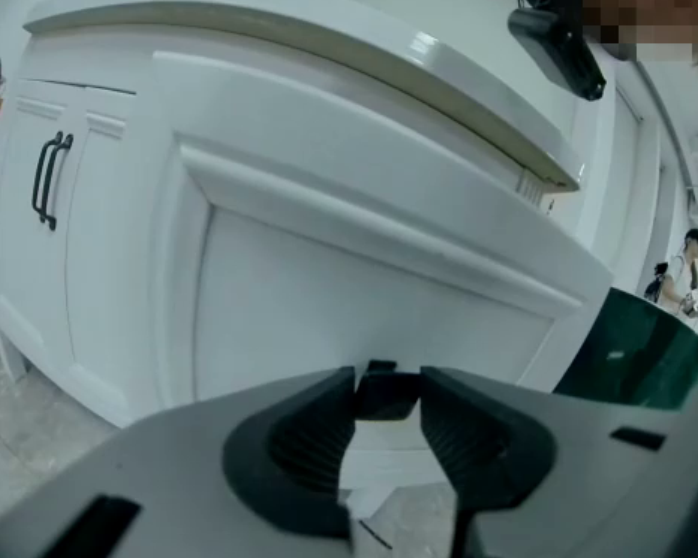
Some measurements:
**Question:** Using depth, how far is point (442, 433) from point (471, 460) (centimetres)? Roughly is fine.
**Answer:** 2 centimeters.

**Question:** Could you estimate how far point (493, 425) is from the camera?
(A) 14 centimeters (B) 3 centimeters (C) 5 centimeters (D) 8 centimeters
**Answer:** C

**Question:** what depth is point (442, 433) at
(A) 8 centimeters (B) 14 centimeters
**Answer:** A

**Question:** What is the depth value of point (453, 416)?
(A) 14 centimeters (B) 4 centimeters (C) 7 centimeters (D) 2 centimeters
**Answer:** C

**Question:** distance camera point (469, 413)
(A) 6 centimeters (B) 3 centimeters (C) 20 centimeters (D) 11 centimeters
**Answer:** A

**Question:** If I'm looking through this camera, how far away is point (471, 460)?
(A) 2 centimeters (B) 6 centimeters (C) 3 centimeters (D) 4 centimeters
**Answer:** B

